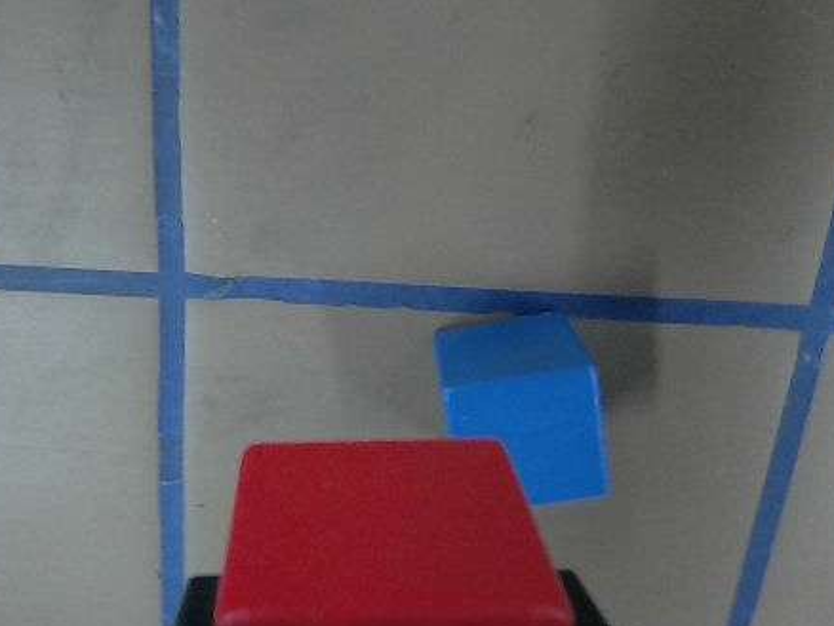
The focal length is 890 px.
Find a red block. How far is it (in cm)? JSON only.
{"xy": [393, 621], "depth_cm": 12.3}
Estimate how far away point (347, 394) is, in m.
0.341
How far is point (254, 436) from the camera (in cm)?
35.0
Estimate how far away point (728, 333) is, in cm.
32.6
